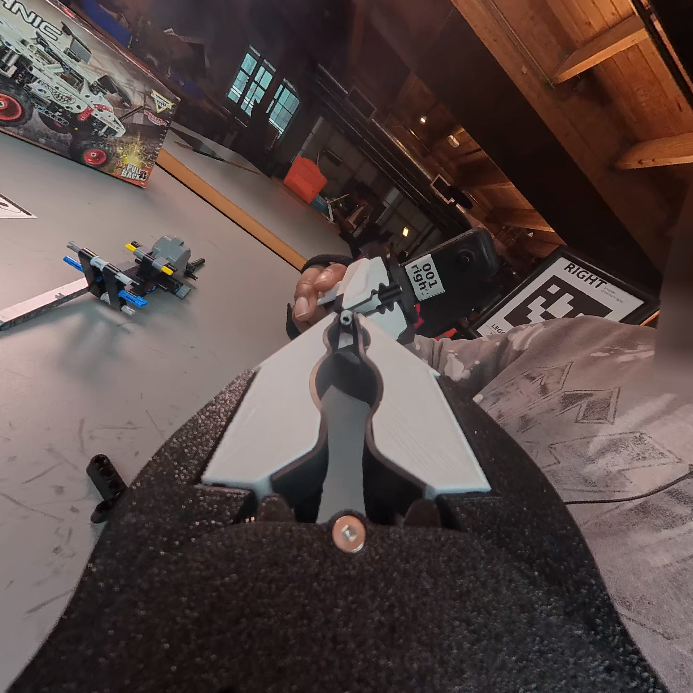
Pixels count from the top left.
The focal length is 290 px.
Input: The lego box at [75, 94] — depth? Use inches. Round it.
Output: 13in
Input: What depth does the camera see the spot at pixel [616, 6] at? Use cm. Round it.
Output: 239cm
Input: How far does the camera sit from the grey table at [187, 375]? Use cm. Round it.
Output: 24cm
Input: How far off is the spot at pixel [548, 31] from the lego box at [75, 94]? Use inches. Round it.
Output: 176in
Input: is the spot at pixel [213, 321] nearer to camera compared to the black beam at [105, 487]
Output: Nope
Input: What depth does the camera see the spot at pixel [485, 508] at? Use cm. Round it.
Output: 6cm
